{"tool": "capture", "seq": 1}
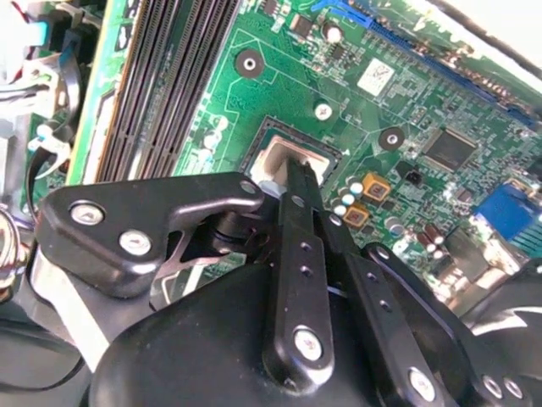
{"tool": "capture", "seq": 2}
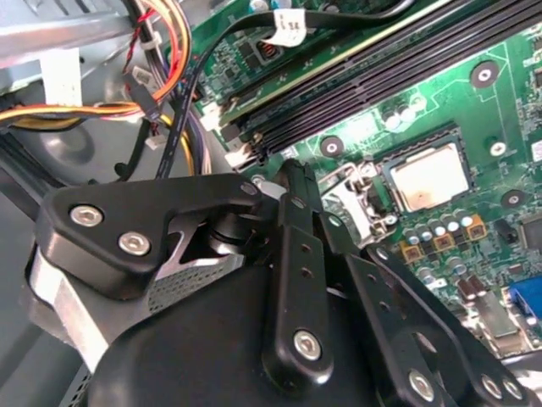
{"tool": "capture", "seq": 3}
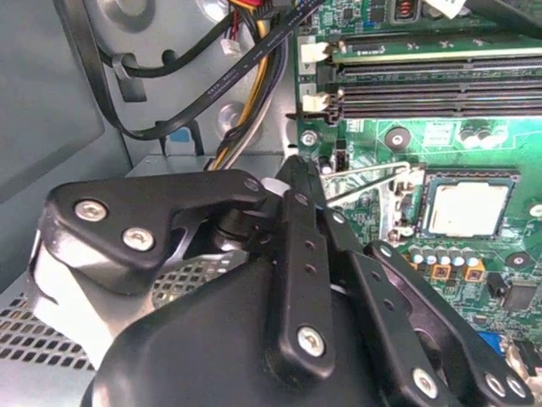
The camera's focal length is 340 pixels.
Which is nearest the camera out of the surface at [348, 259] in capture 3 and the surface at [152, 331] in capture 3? surface at [152, 331] in capture 3
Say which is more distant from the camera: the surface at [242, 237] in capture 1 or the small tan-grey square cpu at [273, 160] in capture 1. small tan-grey square cpu at [273, 160] in capture 1
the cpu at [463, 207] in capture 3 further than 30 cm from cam No.
